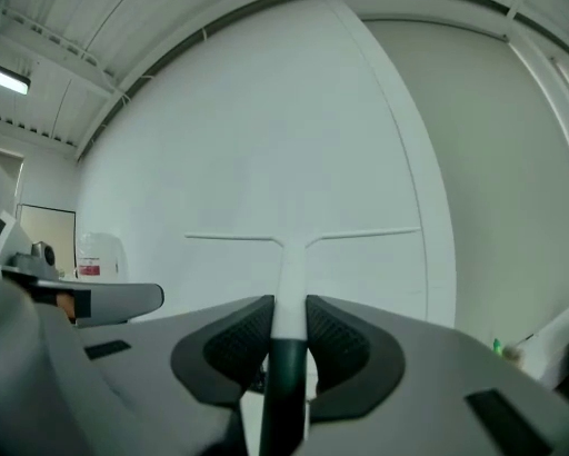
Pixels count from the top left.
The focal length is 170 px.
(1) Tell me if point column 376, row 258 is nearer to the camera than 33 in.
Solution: Yes
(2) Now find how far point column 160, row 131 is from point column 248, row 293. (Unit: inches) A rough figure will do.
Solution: 39
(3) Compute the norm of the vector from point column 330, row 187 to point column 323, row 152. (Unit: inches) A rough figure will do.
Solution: 4
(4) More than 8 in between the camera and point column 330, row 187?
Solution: Yes
